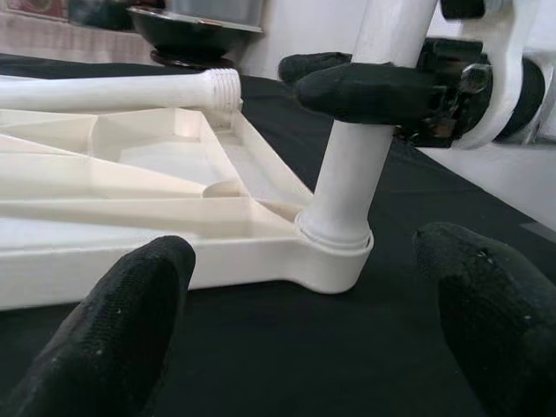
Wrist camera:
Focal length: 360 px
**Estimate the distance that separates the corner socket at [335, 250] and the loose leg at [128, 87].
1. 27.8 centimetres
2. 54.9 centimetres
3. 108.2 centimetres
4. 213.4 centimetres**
1.

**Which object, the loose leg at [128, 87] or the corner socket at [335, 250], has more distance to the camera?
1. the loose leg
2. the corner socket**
1.

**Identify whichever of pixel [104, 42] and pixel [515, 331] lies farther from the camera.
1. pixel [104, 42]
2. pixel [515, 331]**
1.

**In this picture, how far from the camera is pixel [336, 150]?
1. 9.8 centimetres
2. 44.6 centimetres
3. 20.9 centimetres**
3.

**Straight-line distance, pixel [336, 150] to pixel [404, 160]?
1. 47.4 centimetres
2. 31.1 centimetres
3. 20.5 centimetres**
2.

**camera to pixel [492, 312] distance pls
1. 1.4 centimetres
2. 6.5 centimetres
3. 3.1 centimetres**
2.

